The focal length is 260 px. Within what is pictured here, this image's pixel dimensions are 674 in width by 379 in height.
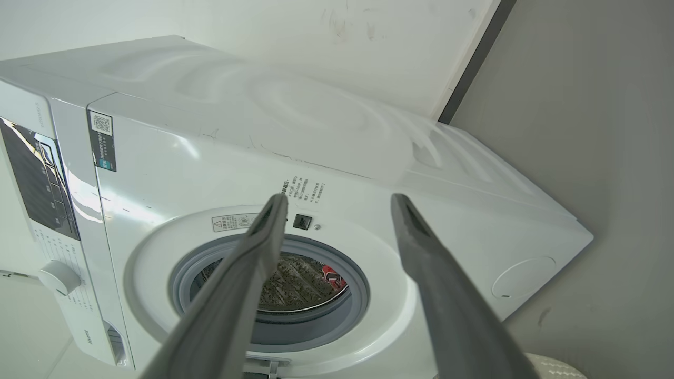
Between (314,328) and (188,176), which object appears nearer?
(188,176)

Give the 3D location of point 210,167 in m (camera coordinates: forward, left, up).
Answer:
(0.284, 0.137, 0.021)

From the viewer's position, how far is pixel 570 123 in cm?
50.6

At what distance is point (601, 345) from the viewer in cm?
37.2

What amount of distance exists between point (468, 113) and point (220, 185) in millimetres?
802

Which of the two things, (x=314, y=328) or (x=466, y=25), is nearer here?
(x=314, y=328)

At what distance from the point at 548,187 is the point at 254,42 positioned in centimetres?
83.3

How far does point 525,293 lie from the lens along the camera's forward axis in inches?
18.32

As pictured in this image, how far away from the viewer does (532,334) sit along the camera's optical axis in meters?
0.47

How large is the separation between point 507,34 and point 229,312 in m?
0.96

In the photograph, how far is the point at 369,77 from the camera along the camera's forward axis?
2.696 feet

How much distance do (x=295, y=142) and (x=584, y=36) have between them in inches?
25.26

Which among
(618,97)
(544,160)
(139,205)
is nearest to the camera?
(139,205)

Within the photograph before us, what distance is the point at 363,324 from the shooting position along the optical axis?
0.51 metres

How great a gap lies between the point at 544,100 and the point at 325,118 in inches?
20.08

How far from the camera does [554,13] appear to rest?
0.59 m

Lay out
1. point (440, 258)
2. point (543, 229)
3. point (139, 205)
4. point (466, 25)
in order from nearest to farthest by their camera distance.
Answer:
point (440, 258)
point (139, 205)
point (543, 229)
point (466, 25)

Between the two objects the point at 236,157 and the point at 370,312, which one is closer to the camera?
the point at 236,157

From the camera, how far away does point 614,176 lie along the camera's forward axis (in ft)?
1.36

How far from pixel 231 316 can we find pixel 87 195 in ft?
1.18

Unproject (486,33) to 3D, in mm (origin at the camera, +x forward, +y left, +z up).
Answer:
(758, -448, 455)

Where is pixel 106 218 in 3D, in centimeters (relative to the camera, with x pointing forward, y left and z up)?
(31.8, 28.9, -4.1)

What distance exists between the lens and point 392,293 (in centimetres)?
46.2
